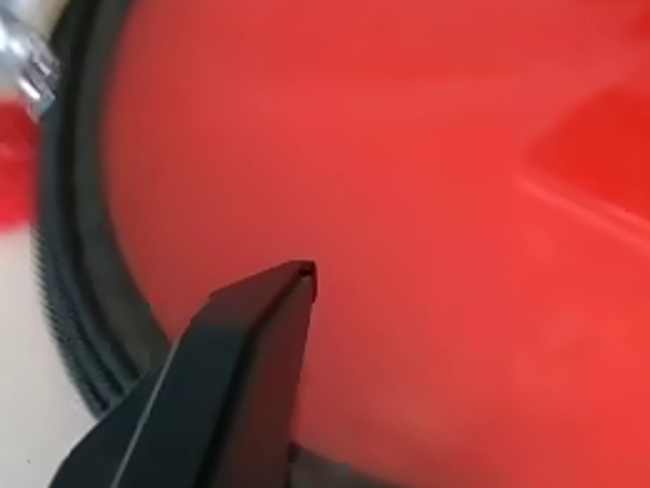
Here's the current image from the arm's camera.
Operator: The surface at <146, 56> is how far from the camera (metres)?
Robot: about 0.188 metres
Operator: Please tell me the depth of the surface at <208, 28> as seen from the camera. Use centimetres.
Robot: about 19.1 centimetres
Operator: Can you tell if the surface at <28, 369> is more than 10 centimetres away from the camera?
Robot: yes
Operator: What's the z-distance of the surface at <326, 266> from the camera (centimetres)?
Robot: about 16.3 centimetres
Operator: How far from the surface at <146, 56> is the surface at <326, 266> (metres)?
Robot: about 0.055 metres
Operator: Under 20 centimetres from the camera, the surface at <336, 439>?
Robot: yes
